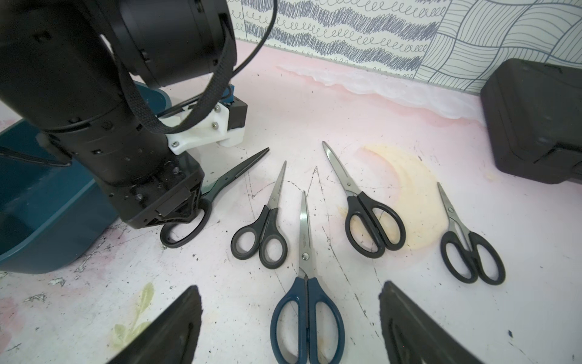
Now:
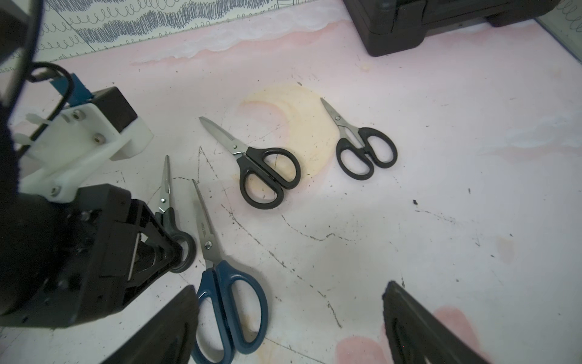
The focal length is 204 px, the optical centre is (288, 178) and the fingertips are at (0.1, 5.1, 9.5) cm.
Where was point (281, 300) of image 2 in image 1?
[355, 344]
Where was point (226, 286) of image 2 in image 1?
[314, 302]
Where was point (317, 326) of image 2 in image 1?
out of view
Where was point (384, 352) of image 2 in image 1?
out of view
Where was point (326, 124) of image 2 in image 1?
[437, 209]
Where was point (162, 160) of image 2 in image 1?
[281, 162]
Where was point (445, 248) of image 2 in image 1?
out of view
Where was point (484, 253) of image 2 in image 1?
out of view
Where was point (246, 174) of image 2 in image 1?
[353, 213]
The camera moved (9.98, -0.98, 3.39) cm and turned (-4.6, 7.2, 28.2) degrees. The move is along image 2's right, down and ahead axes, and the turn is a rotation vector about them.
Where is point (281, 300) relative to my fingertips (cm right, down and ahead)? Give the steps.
In image 1: (355, 344)
Lens distortion: small
Without the rotation = (355, 344) rotated by (4.6, -7.2, -28.2) degrees = (385, 272)
Parallax in x = 385 - 281 = 104 px
Pixels from centre = 385 - 288 = 97 px
Depth = (focal length × move right - pixels from centre × move ahead) / parallax = (204 × 9.98 - 97 × 3.39) / 104 = (2035.92 - 328.83) / 104 = 1707.09 / 104 = 16.4 cm
Right of the camera ≈ -0.6 cm
Down from the camera ≈ 9.2 cm
Offset = (right, down, depth) - fingertips = (-0.6, 9.2, 16.4) - (0.1, 5.1, 9.5) = (-0.7, 4.1, 6.9) cm
Between the fingers? no
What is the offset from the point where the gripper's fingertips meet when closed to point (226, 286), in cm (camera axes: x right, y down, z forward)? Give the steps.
In image 1: (314, 302)
Lens distortion: small
Without the rotation = (314, 302) rotated by (4.6, -7.2, -28.2) degrees = (337, 260)
Parallax in x = 337 - 226 = 111 px
Pixels from centre = 337 - 288 = 49 px
Depth = (focal length × move right - pixels from centre × move ahead) / parallax = (204 × 9.98 - 49 × 3.39) / 111 = (2035.92 - 166.11) / 111 = 1869.81 / 111 = 16.8 cm
Right of the camera ≈ -5.1 cm
Down from the camera ≈ 8.4 cm
Offset = (right, down, depth) - fingertips = (-5.1, 8.4, 16.8) - (0.1, 5.1, 9.5) = (-5.2, 3.3, 7.3) cm
Between the fingers? no
